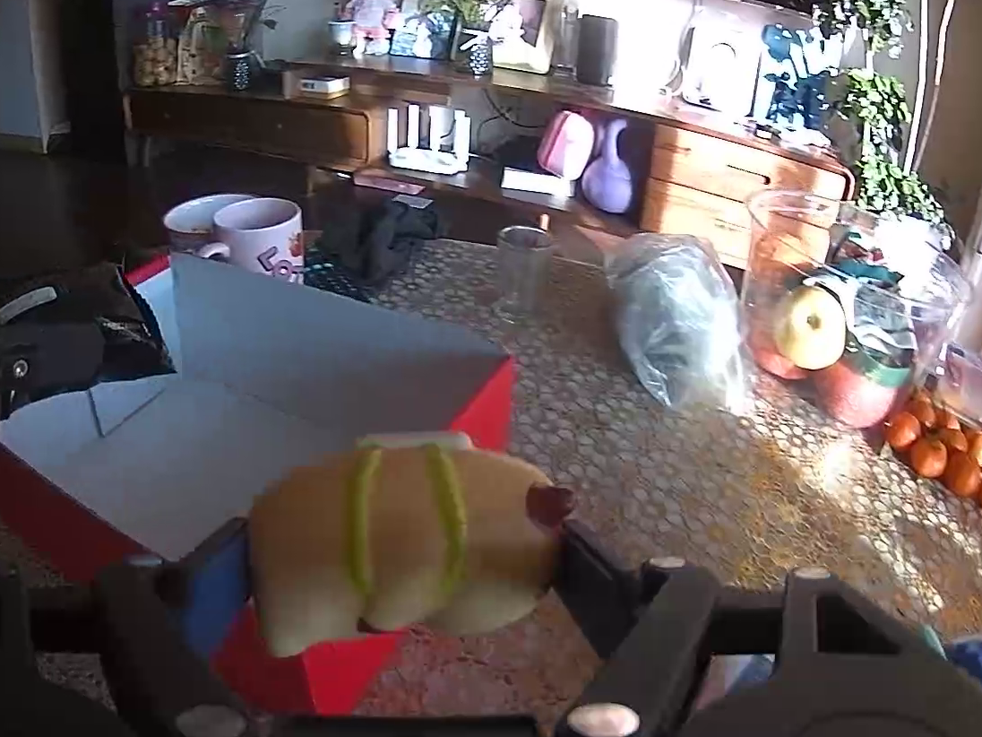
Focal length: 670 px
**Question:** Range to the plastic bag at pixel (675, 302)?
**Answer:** 50.9 centimeters

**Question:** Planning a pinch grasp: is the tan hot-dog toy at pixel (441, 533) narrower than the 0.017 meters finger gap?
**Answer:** no

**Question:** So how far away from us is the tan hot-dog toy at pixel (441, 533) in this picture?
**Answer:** 12.3 centimeters

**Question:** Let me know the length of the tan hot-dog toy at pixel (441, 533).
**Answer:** 6.2 centimeters

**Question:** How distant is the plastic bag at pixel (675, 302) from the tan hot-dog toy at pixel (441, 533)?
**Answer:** 44.7 centimeters

